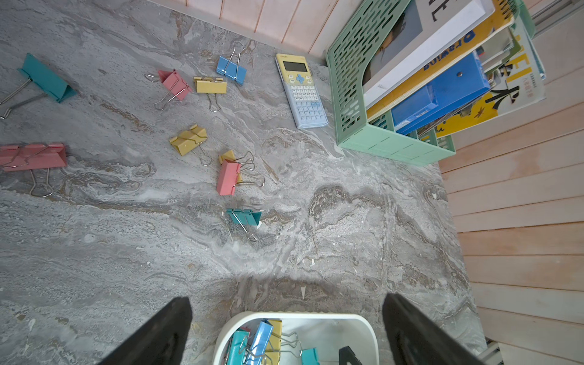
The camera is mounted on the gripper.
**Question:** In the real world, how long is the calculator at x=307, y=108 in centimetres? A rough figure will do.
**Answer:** approx. 16 cm

